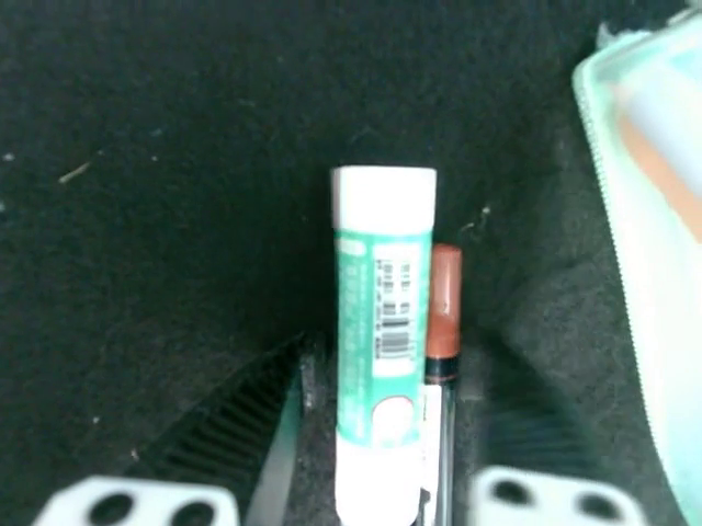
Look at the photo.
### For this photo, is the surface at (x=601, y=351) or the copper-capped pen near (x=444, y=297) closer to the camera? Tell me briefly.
Closer: the copper-capped pen near (x=444, y=297)

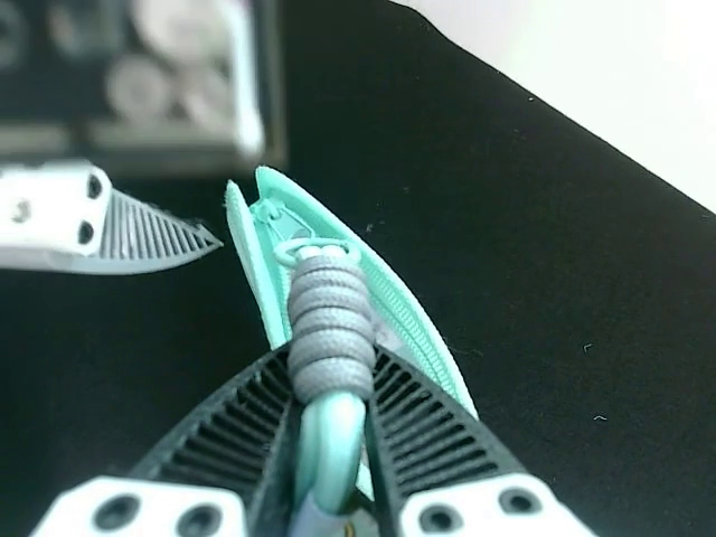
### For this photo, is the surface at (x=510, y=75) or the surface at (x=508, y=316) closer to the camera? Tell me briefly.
Closer: the surface at (x=508, y=316)

